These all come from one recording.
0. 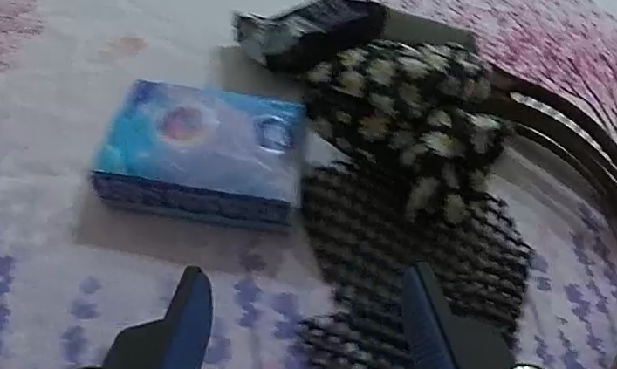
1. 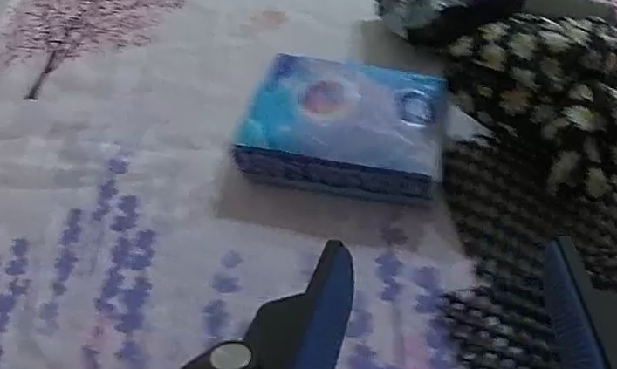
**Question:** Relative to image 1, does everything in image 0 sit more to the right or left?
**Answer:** left

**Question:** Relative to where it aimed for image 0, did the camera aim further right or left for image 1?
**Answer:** left

